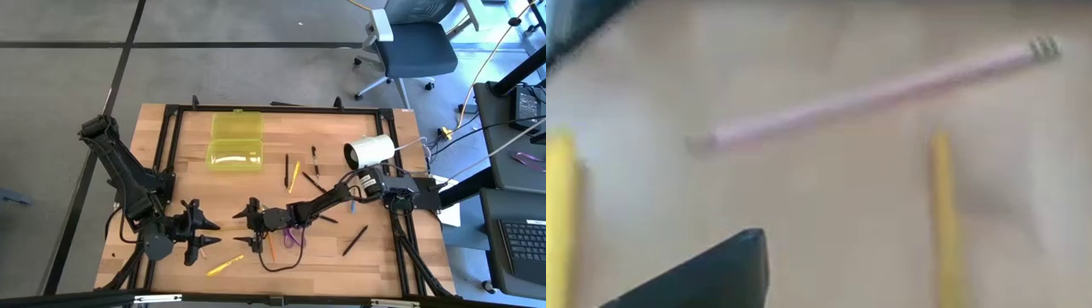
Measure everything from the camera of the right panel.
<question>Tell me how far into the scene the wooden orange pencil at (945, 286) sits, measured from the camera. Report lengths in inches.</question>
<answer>approx. 6 in</answer>
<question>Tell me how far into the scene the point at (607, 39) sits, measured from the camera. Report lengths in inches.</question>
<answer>approx. 13 in</answer>
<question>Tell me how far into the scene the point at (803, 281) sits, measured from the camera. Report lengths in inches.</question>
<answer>approx. 7 in</answer>
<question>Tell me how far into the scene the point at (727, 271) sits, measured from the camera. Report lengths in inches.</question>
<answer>approx. 3 in</answer>
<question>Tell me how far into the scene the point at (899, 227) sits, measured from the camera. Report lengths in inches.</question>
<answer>approx. 7 in</answer>
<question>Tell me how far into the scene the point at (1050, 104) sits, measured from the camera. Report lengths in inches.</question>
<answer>approx. 9 in</answer>
